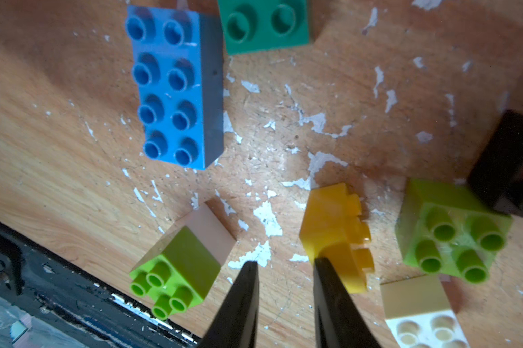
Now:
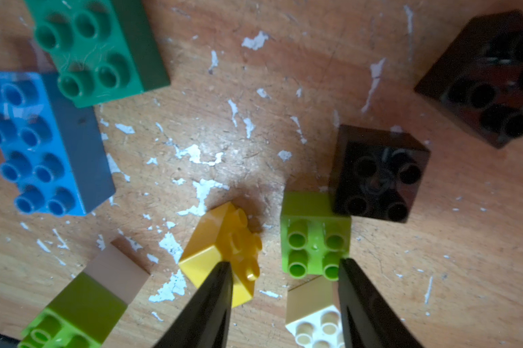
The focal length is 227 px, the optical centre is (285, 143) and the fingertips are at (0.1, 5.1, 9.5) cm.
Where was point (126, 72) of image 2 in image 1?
[297, 17]
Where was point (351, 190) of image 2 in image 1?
out of view
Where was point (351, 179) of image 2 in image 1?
out of view
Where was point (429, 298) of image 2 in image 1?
out of view
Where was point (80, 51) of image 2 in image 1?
out of view
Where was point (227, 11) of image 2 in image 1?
out of view
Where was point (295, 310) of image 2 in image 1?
[396, 307]
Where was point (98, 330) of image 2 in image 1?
[200, 285]
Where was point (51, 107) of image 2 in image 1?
[200, 52]
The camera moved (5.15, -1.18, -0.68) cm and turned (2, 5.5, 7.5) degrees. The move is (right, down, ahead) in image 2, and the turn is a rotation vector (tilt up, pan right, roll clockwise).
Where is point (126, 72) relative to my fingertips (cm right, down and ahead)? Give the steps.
Same point in image 1: (297, 17)
Lens distortion: small
Corrected for the turn = (297, 17) rotated by (-2, -5.5, -7.5) degrees = (259, 28)
Parallax in x = 259 - 126 = 133 px
Pixels from centre = 259 - 285 = -26 px
Depth = (focal length * move right - pixels from centre * move ahead) / parallax = (227 * 5.15 - (-26) * (-0.68)) / 133 = (1169.05 - 17.68) / 133 = 1151.37 / 133 = 8.7 cm
Right of the camera ≈ -6.1 cm
Down from the camera ≈ -2.5 cm
From the fingertips = (right, down, depth) - fingertips = (-6.1, -2.5, 8.7) - (0.1, 5.1, 9.5) = (-6.2, -7.6, -0.8) cm
Between the fingers? no
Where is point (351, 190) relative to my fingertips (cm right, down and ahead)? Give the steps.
Same point in image 1: out of view, so can't triangulate
Depth by eye ≈ 9.4 cm
Right of the camera = (x - centre x) * depth / focal length = (351 - 285) * 9.4 / 227 = 2.7 cm
Down from the camera = (y - centre y) * depth / focal length = (190 - 143) * 9.4 / 227 = 1.9 cm
From the fingertips = (right, down, depth) - fingertips = (2.7, 1.9, 9.4) - (0.1, 5.1, 9.5) = (2.6, -3.2, -0.1) cm
Between the fingers? no
